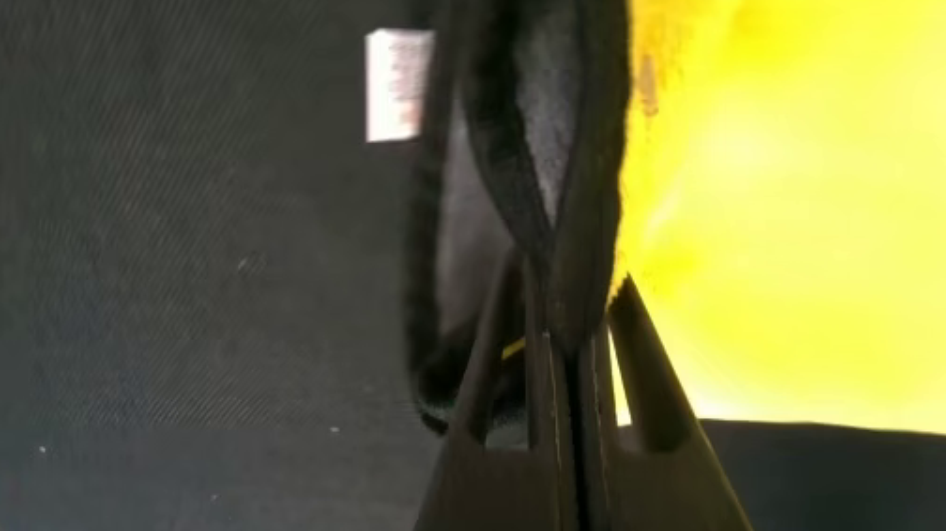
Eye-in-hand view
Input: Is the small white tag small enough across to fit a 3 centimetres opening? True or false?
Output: True.
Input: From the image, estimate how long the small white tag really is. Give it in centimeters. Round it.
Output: 3
